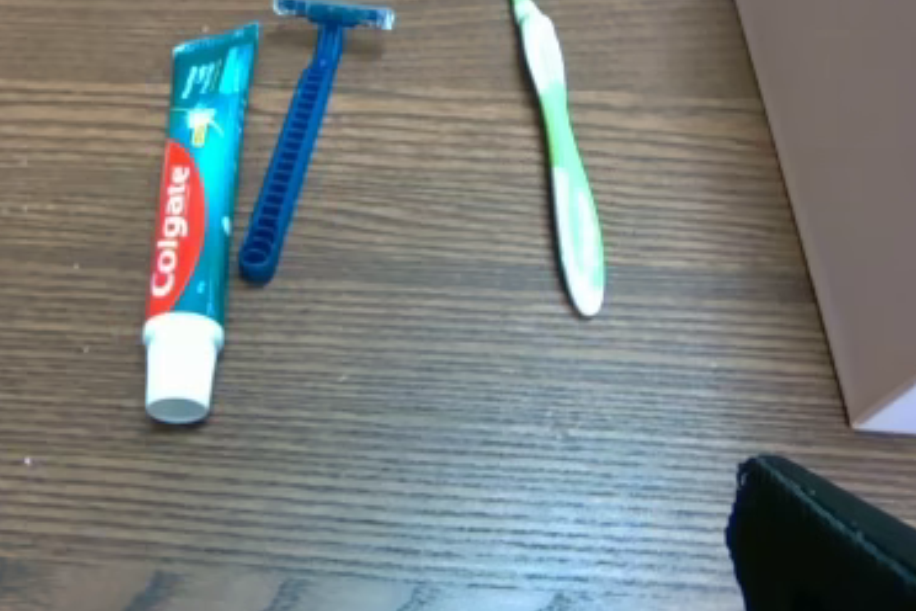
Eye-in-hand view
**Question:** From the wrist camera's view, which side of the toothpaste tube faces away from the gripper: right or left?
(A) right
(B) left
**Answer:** (B) left

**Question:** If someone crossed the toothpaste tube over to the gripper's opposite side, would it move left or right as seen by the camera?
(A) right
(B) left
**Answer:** (A) right

